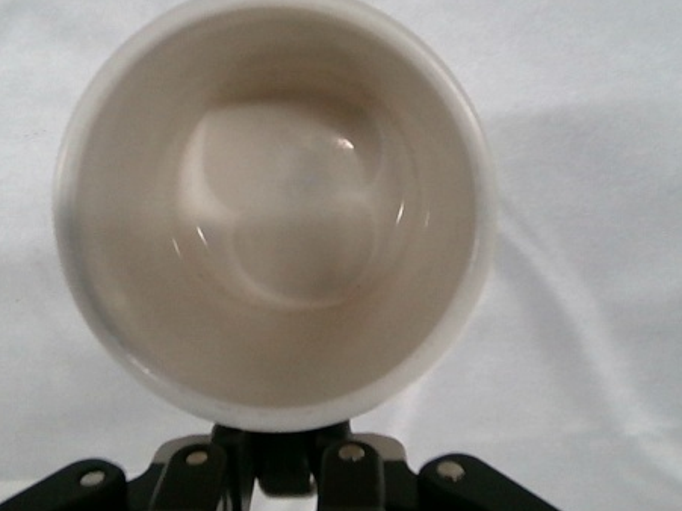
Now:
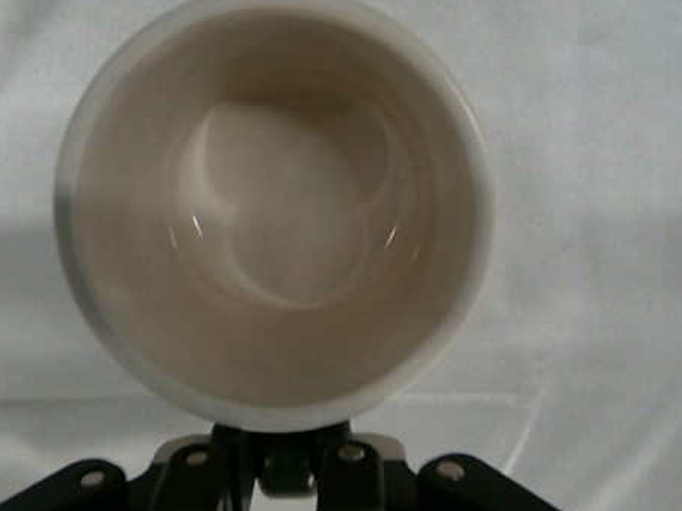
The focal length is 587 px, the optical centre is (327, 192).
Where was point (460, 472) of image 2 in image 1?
on the gripper
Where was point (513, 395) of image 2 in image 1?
hidden
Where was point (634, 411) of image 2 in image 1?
hidden
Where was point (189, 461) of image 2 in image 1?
on the gripper
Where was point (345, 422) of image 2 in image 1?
on the gripper
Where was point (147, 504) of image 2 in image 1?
on the gripper
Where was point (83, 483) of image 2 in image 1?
on the gripper
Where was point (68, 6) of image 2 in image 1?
out of view
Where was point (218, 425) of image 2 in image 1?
on the gripper
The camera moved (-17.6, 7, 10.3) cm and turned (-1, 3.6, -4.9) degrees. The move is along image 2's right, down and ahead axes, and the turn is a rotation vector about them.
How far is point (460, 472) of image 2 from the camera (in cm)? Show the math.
In image 1: it moves with the camera, so can't triangulate
Depth by eye: about 10.7 cm
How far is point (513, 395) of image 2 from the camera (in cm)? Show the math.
In image 1: hidden, so can't triangulate
Depth by eye: about 24.3 cm
